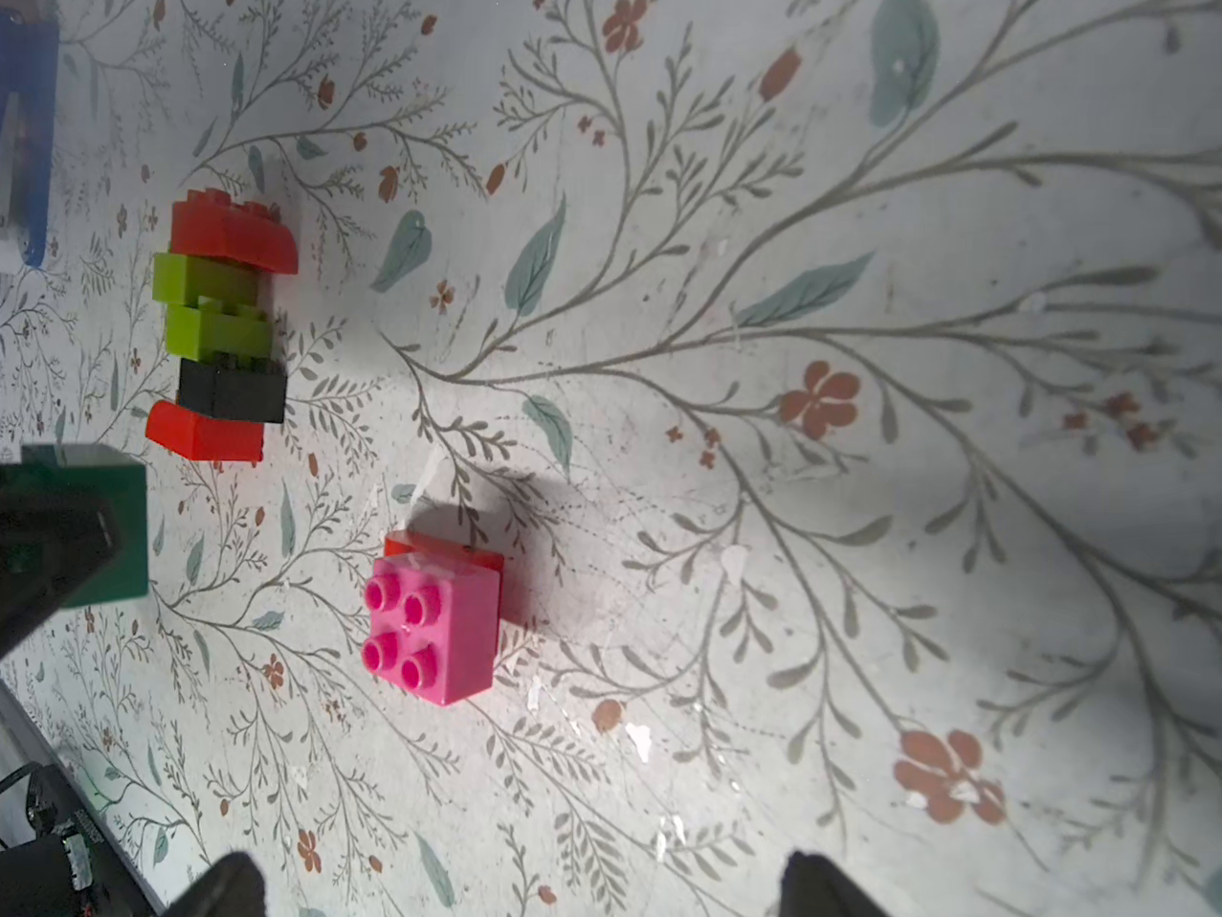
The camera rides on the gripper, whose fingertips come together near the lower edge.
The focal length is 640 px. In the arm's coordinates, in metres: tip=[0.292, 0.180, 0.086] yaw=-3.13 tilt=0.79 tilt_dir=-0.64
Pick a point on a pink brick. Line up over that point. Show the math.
Pink brick: at (433, 598)
Going straight down, the gripper lands at: (737, 745)
Gap right in the picture ≈ -0.065 m
Gap up in the picture ≈ 0.032 m
Picture right, in the arm's axes = (cos(yaw), sin(yaw)) = (cos(-3.13), sin(-3.13)) = (-1.000, -0.012)
Picture up, in the arm's axes = (-sin(yaw), cos(yaw)) = (0.012, -1.000)
Move = gap right · picture right + gap up · picture up = -0.065 · (-1.000, -0.012) + 0.032 · (0.012, -1.000) = (0.065, -0.031) m
Goal = tip + move = (0.292, 0.180) + (0.065, -0.031) = (0.357, 0.149) m
Length of the move = √(0.065² + (-0.031)²) = 0.072 m
Lined up already (within 0.02 m)? 0.072 ≥ 0.02, so no
